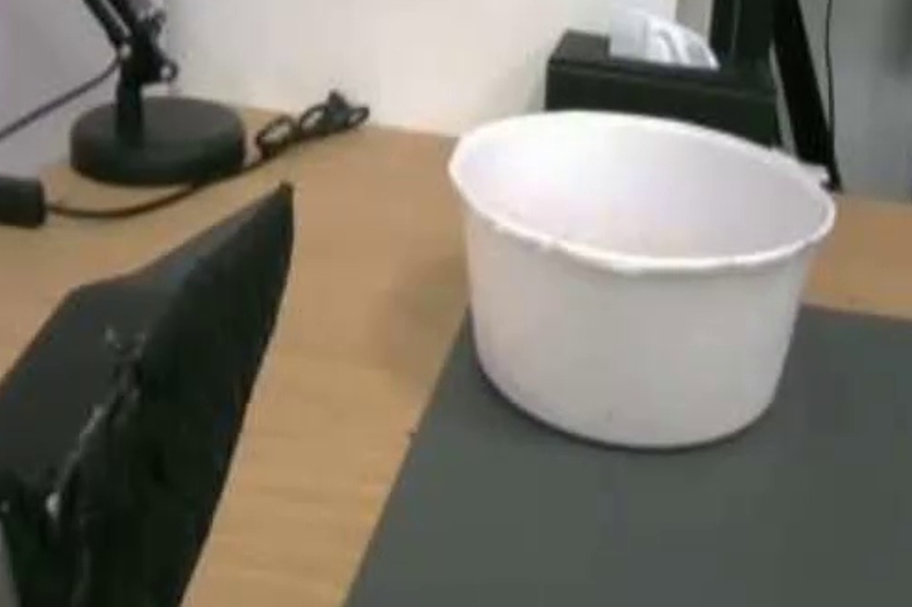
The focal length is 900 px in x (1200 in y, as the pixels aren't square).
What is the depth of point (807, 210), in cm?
54.9
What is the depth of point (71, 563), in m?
0.078
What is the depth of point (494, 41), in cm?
90.7
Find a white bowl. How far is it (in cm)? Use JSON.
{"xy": [639, 271], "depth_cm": 43.8}
